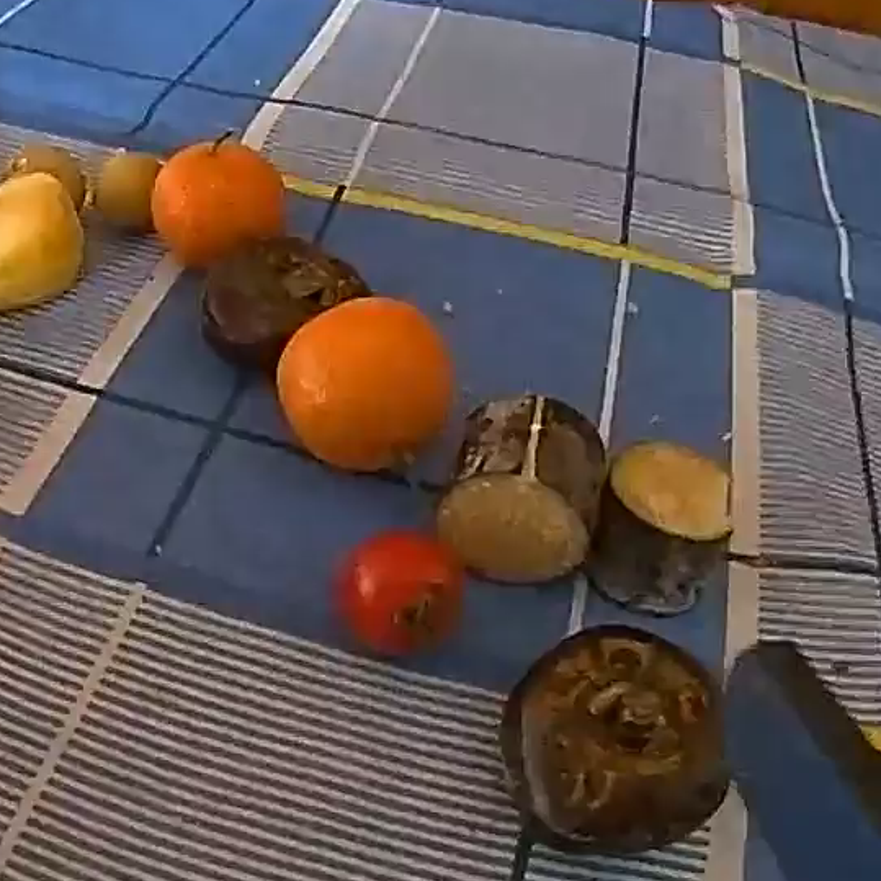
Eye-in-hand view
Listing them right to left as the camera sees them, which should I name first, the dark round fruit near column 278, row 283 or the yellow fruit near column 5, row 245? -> the dark round fruit
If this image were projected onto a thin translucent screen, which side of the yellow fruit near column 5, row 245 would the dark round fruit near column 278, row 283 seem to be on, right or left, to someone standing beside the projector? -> right
